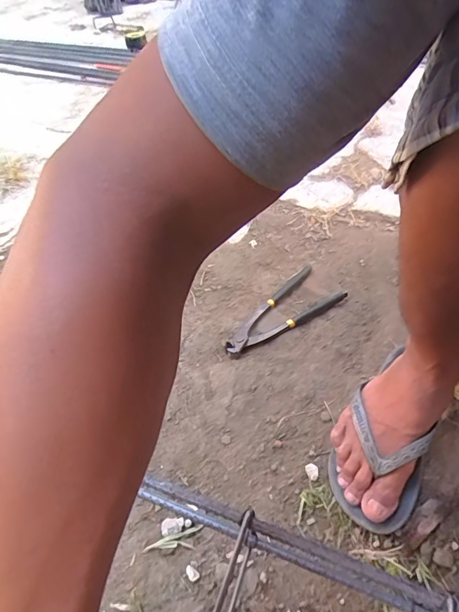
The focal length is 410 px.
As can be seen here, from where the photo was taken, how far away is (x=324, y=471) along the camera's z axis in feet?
1.709

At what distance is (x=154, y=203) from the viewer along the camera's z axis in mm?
155

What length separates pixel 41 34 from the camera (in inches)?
52.63

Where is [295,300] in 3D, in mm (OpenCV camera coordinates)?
(110, -10, 682)

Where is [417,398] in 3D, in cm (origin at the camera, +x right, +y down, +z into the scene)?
(21.9, 10.8, 47.9)

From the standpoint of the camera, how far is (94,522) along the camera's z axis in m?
0.140

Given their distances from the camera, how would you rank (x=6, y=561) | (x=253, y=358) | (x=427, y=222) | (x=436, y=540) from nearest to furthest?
(x=6, y=561), (x=427, y=222), (x=436, y=540), (x=253, y=358)

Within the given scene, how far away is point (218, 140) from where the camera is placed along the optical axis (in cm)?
15.0

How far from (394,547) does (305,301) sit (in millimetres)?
359

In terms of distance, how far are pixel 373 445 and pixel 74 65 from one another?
1.295 m

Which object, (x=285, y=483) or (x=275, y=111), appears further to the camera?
(x=285, y=483)

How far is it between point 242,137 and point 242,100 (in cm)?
1.2

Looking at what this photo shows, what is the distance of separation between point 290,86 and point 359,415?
0.450 m

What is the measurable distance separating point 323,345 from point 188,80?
51.9 cm

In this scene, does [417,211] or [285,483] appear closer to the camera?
[417,211]

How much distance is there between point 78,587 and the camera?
136 millimetres

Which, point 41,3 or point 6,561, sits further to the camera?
point 41,3

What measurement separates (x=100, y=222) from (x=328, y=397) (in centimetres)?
49.5

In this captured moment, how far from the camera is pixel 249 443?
54.9 centimetres

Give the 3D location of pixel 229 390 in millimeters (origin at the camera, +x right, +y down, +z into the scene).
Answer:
(1, 121, 588)

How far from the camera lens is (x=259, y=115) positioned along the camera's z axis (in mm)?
147

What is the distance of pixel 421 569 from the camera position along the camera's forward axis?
0.452m

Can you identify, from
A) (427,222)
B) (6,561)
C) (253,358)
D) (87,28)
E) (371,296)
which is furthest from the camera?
(87,28)
